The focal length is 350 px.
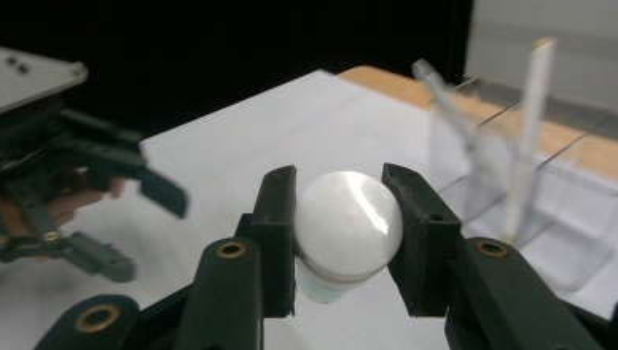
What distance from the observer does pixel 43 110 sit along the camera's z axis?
0.727 ft

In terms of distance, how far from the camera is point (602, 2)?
4.008ft

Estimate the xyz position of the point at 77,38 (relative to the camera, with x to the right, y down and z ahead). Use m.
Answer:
(-0.501, -0.295, 0.742)

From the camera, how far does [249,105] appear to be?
0.541 m

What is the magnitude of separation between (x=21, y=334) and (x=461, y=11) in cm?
180.1

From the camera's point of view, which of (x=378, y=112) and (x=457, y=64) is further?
(x=457, y=64)

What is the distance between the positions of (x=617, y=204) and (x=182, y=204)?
255 millimetres

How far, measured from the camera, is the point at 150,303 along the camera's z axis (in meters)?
0.274

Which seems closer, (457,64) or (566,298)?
(566,298)

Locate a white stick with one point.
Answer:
[529,142]

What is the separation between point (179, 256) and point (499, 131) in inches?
10.74

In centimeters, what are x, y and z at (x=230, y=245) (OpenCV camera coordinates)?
(-1.6, 1.4, 7.0)

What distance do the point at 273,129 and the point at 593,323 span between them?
0.430 metres

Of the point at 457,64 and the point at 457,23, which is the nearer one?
the point at 457,23

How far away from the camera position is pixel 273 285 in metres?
0.076

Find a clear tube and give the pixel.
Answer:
(449,112)

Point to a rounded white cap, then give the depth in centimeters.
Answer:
(348,223), 8.3 centimeters

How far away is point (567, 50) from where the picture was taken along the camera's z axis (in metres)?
1.371

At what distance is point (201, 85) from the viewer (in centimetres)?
95.9

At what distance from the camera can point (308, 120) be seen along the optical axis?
1.565 ft
